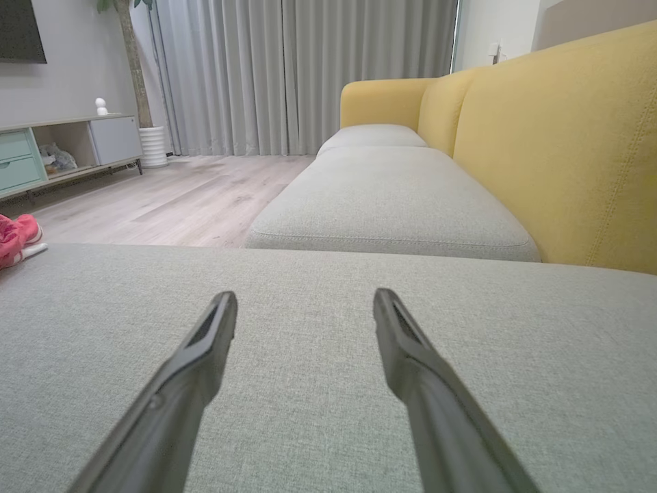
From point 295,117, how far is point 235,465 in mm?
3745

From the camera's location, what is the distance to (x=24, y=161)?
6.022 ft

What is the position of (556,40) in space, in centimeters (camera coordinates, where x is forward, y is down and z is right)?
(139.6, -79.2, 87.8)

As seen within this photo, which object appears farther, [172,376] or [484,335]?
[484,335]

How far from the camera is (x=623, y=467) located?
0.184m

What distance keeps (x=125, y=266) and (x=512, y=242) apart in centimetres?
61.6

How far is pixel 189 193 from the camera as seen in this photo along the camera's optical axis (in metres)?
2.290

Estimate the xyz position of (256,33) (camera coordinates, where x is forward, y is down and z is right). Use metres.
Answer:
(3.371, -2.075, -0.709)

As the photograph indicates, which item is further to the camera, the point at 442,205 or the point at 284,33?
the point at 284,33

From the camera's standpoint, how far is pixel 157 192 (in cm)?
233.9

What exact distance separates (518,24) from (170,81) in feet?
10.795

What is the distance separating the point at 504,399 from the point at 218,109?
3.994 metres

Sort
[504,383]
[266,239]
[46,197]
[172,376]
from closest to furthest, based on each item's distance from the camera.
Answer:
[172,376] < [504,383] < [266,239] < [46,197]

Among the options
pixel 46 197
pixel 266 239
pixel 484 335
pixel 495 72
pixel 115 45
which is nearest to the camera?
pixel 484 335

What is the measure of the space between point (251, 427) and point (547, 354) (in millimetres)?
229

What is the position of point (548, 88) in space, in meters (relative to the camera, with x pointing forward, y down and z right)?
(0.731, -0.318, 0.444)

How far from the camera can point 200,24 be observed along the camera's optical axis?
11.112 feet

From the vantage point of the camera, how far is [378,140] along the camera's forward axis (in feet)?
6.028

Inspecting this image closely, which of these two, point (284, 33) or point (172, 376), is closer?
point (172, 376)

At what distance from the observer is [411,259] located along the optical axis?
441 mm

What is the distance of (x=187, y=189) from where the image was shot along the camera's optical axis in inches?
93.15

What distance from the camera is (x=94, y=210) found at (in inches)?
76.65

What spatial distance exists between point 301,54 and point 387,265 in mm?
3546
